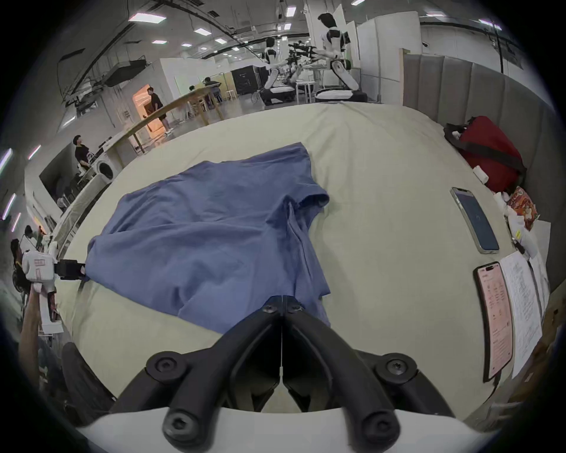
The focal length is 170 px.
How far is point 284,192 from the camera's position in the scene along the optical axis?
0.780ft

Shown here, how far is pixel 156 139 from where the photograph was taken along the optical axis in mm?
4338

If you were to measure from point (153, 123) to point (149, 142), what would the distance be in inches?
67.15

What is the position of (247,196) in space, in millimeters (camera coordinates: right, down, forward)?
(-56, -47, 252)

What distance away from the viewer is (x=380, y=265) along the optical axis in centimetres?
16.4

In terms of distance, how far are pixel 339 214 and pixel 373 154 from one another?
0.200 metres

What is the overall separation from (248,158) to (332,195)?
0.213 metres

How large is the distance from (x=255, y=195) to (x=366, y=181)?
0.184m

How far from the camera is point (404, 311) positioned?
127 mm

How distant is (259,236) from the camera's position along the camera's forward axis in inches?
7.84

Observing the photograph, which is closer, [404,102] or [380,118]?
[380,118]

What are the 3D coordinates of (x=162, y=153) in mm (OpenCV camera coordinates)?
(-644, -389, 687)

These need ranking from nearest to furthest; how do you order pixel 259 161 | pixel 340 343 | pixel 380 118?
1. pixel 340 343
2. pixel 259 161
3. pixel 380 118

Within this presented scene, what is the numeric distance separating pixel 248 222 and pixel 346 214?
13.1 cm

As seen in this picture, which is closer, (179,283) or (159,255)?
(179,283)

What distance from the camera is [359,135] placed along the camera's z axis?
0.372 metres

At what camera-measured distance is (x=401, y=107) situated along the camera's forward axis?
58.4 centimetres

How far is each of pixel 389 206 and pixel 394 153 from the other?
188 millimetres

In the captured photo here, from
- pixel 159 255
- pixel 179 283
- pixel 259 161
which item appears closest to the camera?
pixel 179 283

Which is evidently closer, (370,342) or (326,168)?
(370,342)

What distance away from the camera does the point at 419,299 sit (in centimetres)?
12.9

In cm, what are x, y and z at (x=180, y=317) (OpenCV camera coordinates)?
(-12.1, 10.7, 15.4)

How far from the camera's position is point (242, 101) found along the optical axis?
4478mm
